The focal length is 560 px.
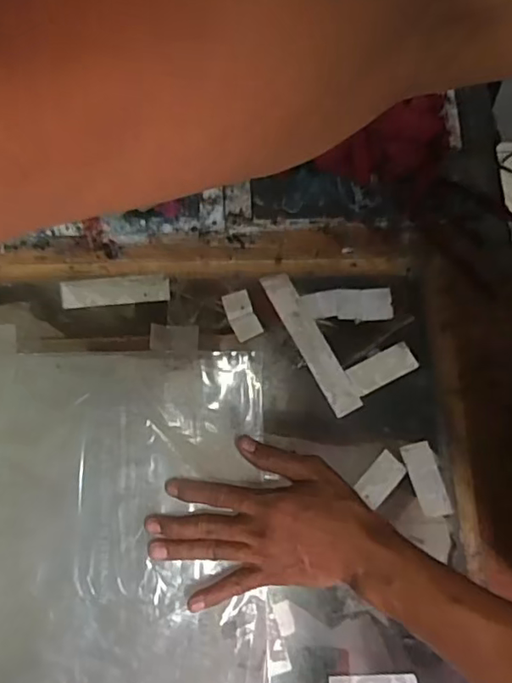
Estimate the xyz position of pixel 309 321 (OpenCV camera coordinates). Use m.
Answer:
(0.047, -0.020, 0.530)

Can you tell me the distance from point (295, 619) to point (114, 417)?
0.224m

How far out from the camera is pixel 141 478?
0.481 metres

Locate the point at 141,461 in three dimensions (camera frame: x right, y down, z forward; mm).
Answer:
(-101, 103, 484)

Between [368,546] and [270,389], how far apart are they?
5.88 inches

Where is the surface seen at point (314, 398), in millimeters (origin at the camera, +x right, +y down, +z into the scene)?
(50, 50, 513)

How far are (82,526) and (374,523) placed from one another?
9.33 inches

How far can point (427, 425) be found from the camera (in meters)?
0.523

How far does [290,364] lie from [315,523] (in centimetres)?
14.1

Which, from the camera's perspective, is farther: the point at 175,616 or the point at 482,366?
the point at 482,366

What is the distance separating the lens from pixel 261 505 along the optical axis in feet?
1.459

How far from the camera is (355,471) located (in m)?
0.505

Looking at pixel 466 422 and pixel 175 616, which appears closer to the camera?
pixel 175 616

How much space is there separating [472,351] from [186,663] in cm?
36.5

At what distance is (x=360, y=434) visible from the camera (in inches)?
20.17

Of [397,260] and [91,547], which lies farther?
[397,260]

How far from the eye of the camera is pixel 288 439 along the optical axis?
0.502 metres

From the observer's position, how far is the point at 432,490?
50.6cm

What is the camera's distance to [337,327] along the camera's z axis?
1.750 ft

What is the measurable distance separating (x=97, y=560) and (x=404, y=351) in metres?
0.327

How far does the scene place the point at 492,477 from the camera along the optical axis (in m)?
0.525
